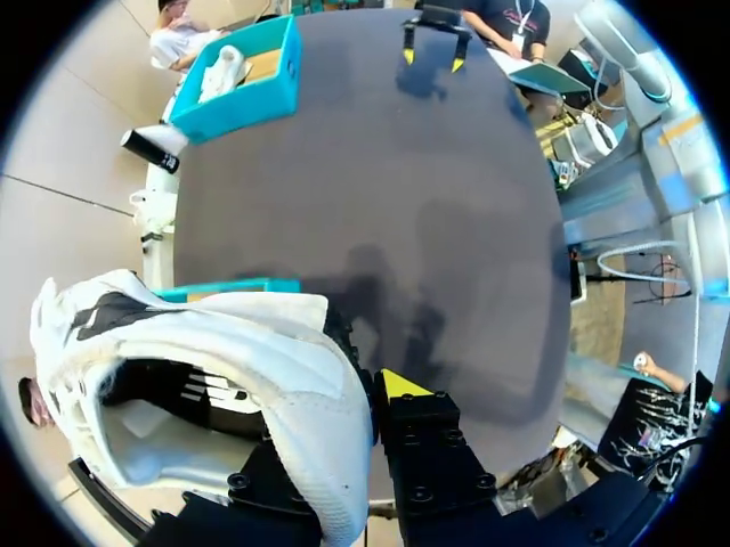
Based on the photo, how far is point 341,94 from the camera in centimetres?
46.6

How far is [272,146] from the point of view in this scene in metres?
0.463

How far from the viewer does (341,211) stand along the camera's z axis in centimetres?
45.6

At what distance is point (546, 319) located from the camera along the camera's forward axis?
443 millimetres

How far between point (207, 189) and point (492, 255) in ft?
2.177

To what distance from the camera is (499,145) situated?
457mm

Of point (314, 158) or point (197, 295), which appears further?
point (314, 158)

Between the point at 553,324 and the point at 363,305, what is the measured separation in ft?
1.522

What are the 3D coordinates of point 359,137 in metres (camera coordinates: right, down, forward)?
(-0.008, -0.308, 0.461)

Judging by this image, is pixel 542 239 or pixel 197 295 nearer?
pixel 197 295

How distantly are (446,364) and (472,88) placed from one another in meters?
0.717

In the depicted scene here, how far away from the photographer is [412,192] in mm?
456

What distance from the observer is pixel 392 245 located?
45.3cm

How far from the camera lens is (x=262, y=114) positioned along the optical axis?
1.443 ft

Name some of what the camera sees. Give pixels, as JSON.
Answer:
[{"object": "shoe", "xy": [241, 377]}]

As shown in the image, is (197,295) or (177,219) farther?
(177,219)

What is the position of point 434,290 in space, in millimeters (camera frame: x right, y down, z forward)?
(136, 22, 449)

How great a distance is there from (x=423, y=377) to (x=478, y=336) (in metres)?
0.140
